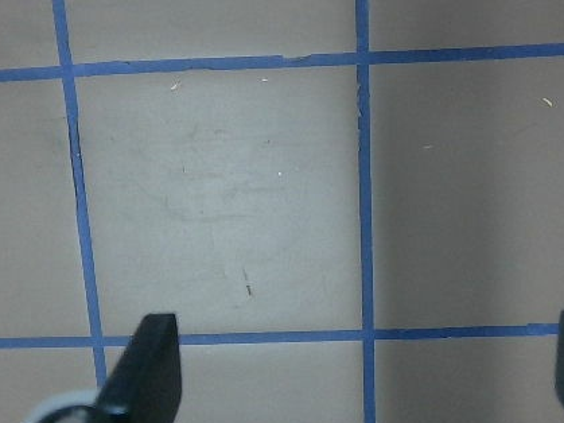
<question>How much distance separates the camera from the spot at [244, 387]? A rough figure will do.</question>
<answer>57 centimeters</answer>
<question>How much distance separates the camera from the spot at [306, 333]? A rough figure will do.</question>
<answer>55 centimeters</answer>
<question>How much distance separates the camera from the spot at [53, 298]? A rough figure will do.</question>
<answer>57 centimeters</answer>
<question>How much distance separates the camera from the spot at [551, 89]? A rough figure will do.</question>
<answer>48 centimeters</answer>
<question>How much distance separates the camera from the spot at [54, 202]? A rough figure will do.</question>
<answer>54 centimeters</answer>
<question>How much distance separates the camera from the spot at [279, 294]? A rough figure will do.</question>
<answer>55 centimeters</answer>
